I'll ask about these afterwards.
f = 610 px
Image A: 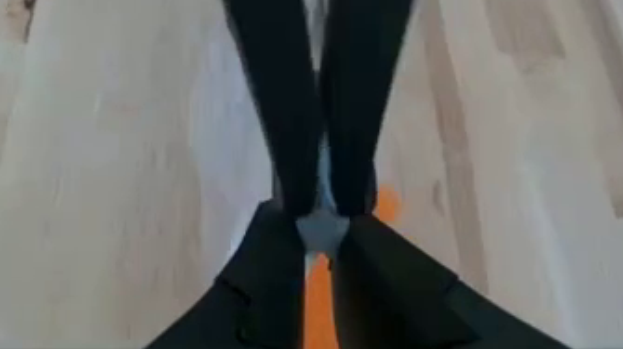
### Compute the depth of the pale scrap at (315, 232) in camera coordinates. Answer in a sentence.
The pale scrap at (315, 232) sits about 9.5 centimetres away.

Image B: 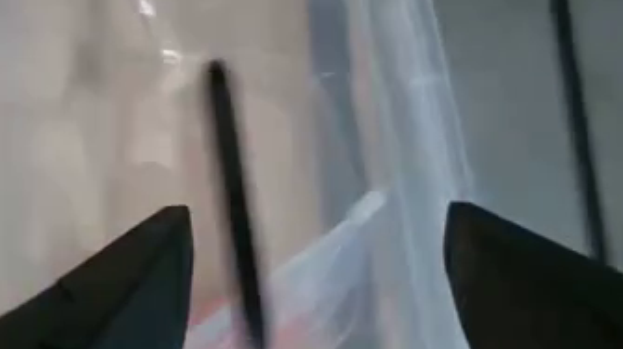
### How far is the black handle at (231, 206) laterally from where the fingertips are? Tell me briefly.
Roughly 2.7 centimetres left for the black handle at (231, 206).

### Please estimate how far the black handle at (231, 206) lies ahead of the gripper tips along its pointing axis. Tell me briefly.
About 22.4 centimetres.

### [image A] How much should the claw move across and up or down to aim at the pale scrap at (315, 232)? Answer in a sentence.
You'd go 0.2 centimetres left and 0.8 centimetres up.

